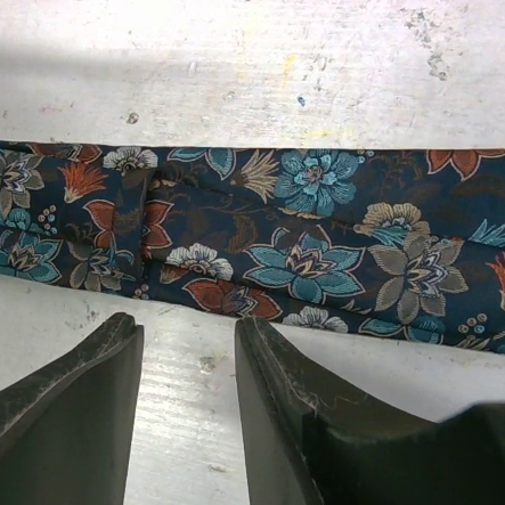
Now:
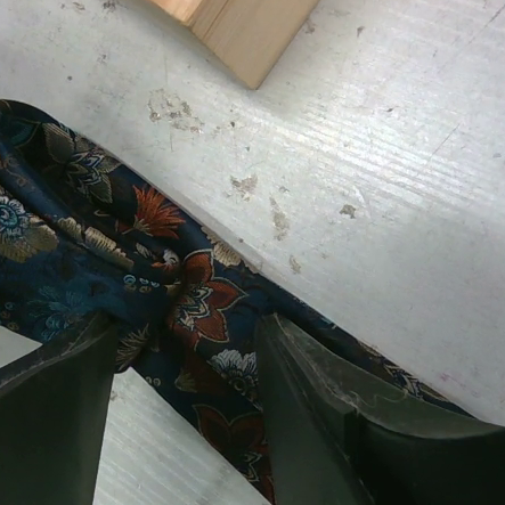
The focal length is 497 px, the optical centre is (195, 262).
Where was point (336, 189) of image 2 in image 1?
out of view
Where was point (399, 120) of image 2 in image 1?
out of view
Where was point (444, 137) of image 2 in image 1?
out of view
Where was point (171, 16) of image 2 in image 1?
out of view
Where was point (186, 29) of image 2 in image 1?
out of view
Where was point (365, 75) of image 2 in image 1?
out of view
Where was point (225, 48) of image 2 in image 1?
out of view
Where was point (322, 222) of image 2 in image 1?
out of view
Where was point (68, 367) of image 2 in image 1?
on the gripper
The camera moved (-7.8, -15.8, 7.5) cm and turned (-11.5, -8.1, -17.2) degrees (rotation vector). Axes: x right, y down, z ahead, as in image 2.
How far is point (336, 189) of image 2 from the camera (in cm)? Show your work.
Same point in image 1: out of view, so can't triangulate
Depth ~ 14.6 cm
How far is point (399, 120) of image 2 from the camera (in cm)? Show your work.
Same point in image 1: out of view, so can't triangulate
Depth ~ 13.8 cm
